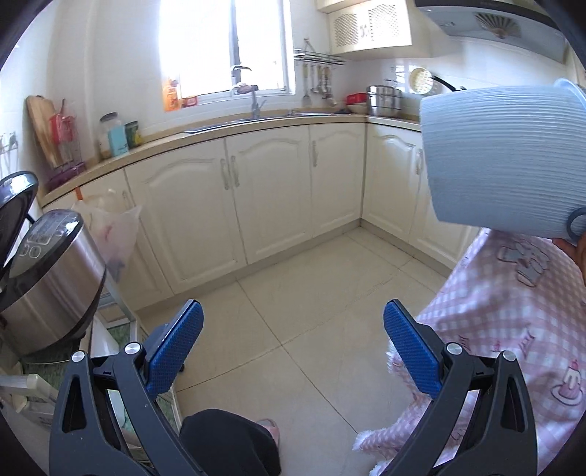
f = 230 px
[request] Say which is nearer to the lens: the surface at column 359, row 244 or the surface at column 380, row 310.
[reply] The surface at column 380, row 310 is the nearer one.
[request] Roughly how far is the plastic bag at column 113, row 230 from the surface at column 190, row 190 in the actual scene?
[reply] Straight line: 35.0 cm.
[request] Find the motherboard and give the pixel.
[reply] No motherboard in view, so I can't say.
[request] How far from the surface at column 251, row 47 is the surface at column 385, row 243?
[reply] About 171.4 cm, straight-line.
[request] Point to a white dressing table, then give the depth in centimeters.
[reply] I can't tell, because I don't see any white dressing table.
